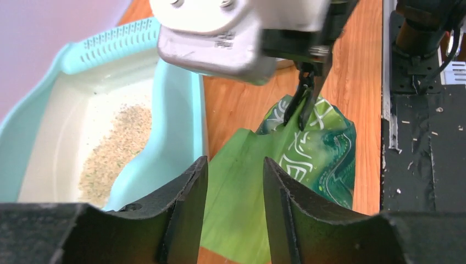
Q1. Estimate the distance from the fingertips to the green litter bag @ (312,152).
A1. 119 millimetres.

